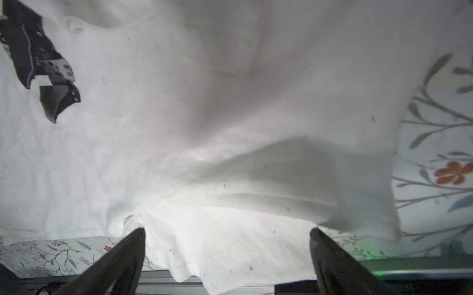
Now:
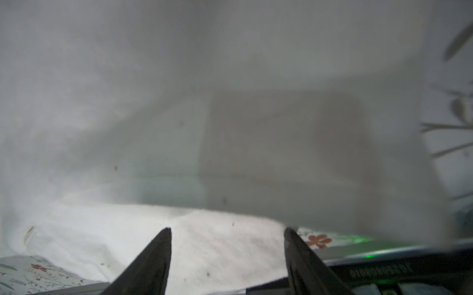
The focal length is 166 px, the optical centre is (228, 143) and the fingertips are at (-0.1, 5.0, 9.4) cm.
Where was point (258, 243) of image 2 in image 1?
[291, 248]
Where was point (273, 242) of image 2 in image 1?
[303, 249]
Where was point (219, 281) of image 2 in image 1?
[259, 274]
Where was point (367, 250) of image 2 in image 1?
[377, 269]
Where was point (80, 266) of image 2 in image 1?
[152, 250]
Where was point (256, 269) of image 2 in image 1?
[288, 269]
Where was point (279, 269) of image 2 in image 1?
[306, 270]
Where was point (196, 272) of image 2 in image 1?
[241, 265]
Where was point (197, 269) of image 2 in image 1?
[242, 263]
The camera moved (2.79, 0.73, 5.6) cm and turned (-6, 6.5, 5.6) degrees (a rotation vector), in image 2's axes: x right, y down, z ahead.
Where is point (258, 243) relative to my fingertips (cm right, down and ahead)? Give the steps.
Same point in image 1: (291, 248)
Lens distortion: small, but non-square pixels can throw off triangulation
Depth ≈ 10.7 cm
Right of the camera ≈ 2.0 cm
Down from the camera ≈ 6.1 cm
Offset = (right, down, depth) - fingertips = (2.0, 6.1, 10.7) - (-0.1, 5.0, 9.4) = (2.1, 1.1, 1.3) cm
Would closing now pinch that exact spot? maybe
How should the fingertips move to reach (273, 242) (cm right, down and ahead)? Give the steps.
Same point in image 1: (303, 249)
Lens distortion: small, but non-square pixels can throw off triangulation
Depth ≈ 10.6 cm
Right of the camera ≈ 2.9 cm
Down from the camera ≈ 5.9 cm
Offset = (right, down, depth) - fingertips = (2.9, 5.9, 10.6) - (-0.1, 5.0, 9.4) = (3.0, 0.9, 1.2) cm
Would closing now pinch that exact spot? maybe
